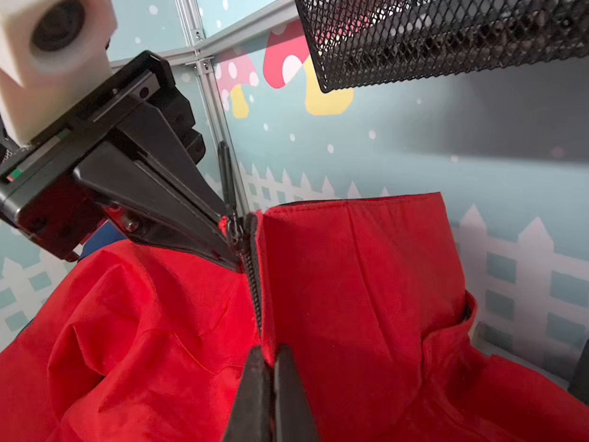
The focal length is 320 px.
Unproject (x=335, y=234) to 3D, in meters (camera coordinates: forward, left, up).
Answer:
(0.127, -0.015, -0.004)

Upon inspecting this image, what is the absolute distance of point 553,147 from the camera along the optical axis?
0.32 meters

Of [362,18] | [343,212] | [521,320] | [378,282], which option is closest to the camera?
[343,212]

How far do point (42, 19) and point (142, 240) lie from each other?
4.89 inches

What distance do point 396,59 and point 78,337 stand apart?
40.6 centimetres

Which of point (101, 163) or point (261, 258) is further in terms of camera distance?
point (101, 163)

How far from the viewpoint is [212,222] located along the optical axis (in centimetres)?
14.9

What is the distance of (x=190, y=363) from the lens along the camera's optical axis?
318 millimetres

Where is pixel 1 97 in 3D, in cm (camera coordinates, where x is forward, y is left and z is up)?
(10.1, 10.3, 4.0)

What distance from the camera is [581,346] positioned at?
37.6 centimetres

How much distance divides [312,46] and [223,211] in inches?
6.31

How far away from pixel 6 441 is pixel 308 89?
58.4 cm

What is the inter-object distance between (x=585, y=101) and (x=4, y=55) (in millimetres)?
395

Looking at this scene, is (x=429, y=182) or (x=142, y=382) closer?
(x=142, y=382)

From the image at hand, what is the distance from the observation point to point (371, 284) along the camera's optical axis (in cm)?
14.7

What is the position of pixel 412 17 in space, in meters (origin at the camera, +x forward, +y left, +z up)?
(0.183, -0.069, 0.112)

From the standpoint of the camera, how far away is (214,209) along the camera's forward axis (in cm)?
14.8

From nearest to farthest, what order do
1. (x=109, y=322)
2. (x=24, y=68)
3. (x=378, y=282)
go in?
(x=24, y=68) → (x=378, y=282) → (x=109, y=322)

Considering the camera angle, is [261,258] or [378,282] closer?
[261,258]

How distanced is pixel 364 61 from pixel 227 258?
6.28 inches

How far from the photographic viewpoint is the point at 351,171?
521 mm

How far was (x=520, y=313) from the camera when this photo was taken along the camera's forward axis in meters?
0.41

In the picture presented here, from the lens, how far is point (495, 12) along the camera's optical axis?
15.6 cm
